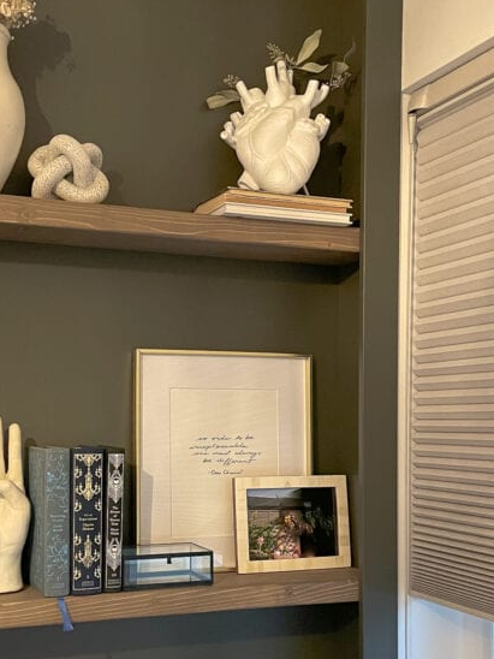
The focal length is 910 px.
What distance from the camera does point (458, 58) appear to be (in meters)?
1.60

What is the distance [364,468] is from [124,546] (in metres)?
0.46

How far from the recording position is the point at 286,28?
187 cm

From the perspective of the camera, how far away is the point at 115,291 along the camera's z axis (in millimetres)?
1680

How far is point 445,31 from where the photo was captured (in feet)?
5.40

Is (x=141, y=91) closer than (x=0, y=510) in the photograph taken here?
No

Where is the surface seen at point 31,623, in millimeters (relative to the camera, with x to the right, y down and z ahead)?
(-337, 458, 1381)

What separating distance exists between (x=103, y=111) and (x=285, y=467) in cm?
74

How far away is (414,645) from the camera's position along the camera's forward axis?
1.66m

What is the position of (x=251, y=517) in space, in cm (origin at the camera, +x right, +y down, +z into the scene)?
(1, 35, 167)

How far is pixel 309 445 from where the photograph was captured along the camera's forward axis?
178 centimetres

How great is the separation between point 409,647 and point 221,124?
1.05 meters

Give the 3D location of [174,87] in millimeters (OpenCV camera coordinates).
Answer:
(-136, -449, 1768)

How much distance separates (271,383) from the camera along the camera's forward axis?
5.82ft

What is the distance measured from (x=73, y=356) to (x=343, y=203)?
56 centimetres

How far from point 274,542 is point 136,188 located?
71 cm

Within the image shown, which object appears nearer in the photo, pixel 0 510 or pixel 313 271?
pixel 0 510

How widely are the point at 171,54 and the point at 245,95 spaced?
0.18 metres

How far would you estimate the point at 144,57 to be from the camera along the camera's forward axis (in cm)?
175

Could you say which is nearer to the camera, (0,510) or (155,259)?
(0,510)

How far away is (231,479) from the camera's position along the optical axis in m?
1.71
